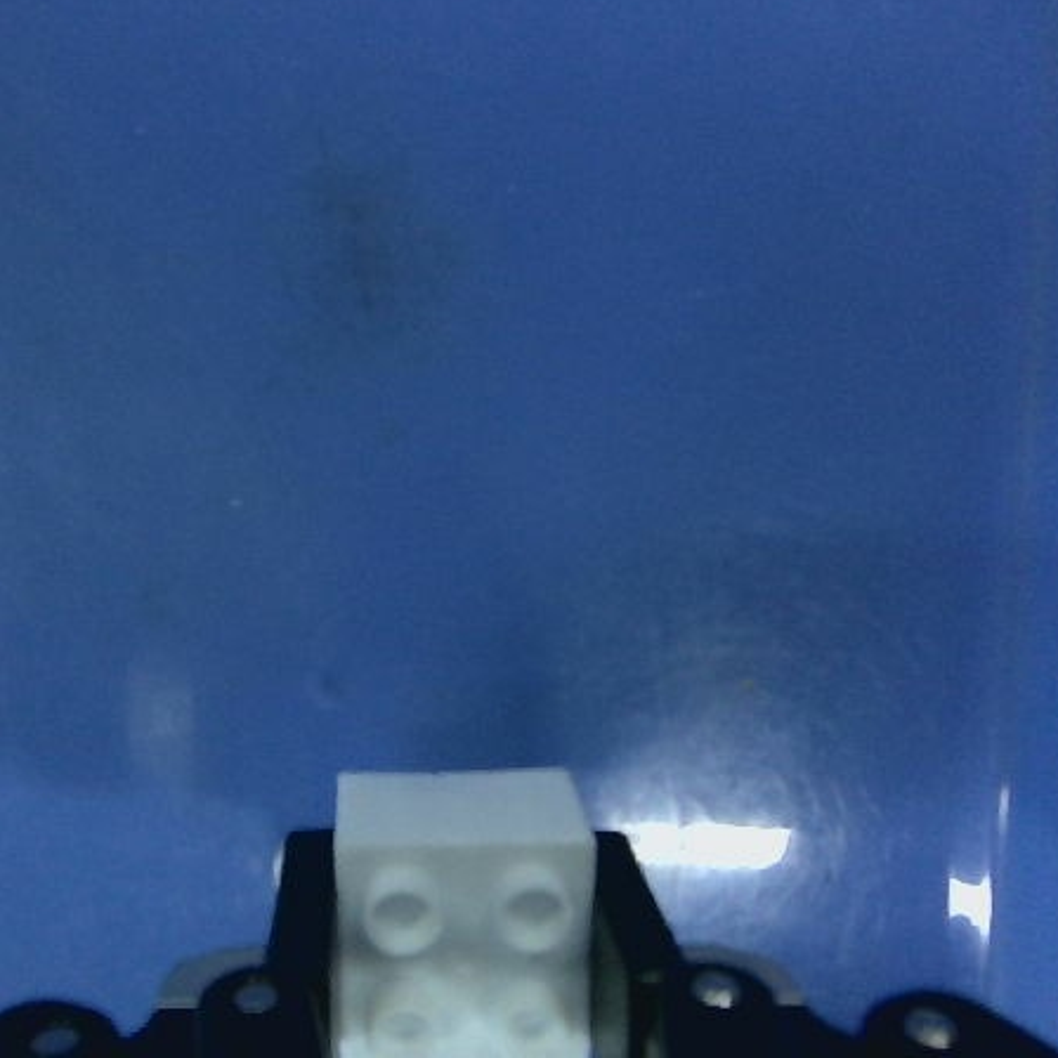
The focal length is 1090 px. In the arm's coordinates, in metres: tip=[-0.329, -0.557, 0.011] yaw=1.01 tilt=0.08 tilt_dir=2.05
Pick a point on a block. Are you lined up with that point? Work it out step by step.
Block: pixel (461, 870)
Going straight down, the gripper lands at: (466, 888)
Error right in the picture: about -0.002 m
Error up in the picture: about 0.011 m
Picture right, in the arm's axes = (cos(yaw), sin(yaw)) = (cos(1.01), sin(1.01)) = (0.532, 0.847)
Picture up, in the arm's axes = (-sin(yaw), cos(yaw)) = (-0.847, 0.532)
Move = error right * picture right + error up * picture up = -0.002 * (0.532, 0.847) + 0.011 * (-0.847, 0.532) = (-0.010, 0.004) m
Target = tip + move = (-0.329, -0.557) + (-0.010, 0.004) = (-0.339, -0.553) m
Length of the move = sqrt((-0.010)^2 + 0.004^2) = 0.011 m
Lined up (within 0.02 m)? 0.011 < 0.02, so yes
